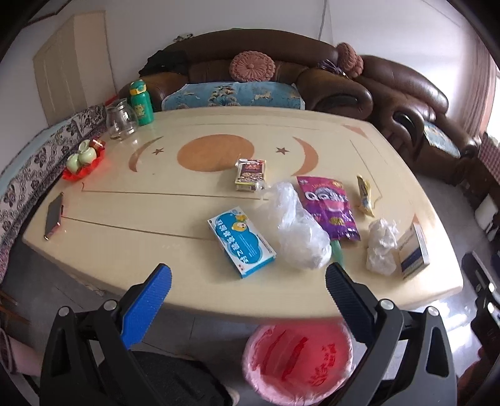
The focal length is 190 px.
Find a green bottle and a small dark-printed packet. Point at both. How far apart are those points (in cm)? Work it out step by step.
Green bottle: at (141, 101), depth: about 59.9 cm
Small dark-printed packet: at (250, 173), depth: about 39.3 cm
Offset in the image plane: about 57.0 cm
Depth offset = 59.9 - 39.3 = 20.6 cm
Total distance = sqrt(offset in the image plane^2 + depth offset^2) = sqrt(57.0^2 + 20.6^2) = 60.6 cm
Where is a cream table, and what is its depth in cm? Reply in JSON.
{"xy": [131, 200], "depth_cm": 37.9}
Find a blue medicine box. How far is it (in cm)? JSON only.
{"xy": [241, 241], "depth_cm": 28.5}
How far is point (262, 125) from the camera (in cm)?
60.1
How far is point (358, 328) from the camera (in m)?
0.068
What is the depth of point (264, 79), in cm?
124.7
